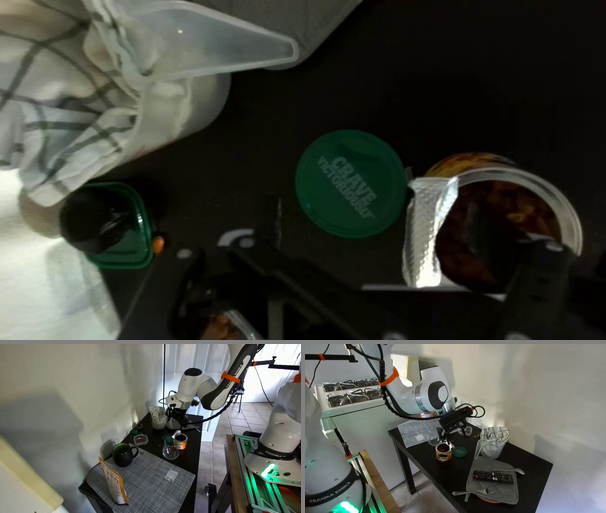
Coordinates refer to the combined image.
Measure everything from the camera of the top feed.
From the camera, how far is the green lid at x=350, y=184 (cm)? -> 27.2 cm
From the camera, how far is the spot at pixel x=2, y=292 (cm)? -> 29.3 cm
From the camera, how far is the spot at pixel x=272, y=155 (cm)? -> 29.4 cm
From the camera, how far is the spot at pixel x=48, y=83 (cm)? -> 19.4 cm
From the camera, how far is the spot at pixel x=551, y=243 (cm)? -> 11.5 cm
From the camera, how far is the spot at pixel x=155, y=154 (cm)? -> 32.9 cm
